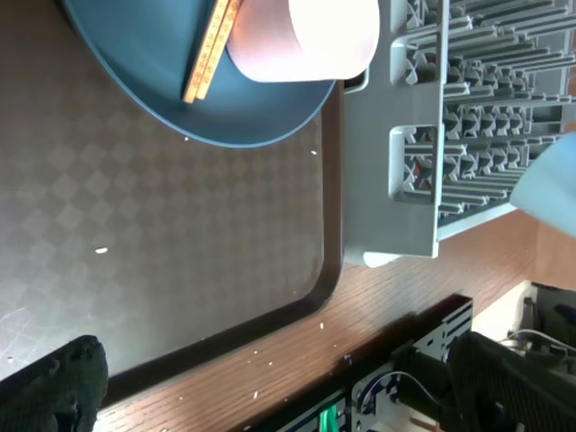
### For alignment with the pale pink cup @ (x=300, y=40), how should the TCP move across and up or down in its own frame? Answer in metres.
right by 0.014 m, up by 0.065 m

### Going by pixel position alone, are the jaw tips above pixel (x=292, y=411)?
yes

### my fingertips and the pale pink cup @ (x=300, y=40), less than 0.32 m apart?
yes

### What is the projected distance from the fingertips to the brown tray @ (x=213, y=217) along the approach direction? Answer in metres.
~0.191 m

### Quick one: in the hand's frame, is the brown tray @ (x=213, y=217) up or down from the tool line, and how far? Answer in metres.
down by 0.057 m

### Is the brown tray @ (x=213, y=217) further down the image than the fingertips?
no

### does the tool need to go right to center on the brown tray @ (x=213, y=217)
no

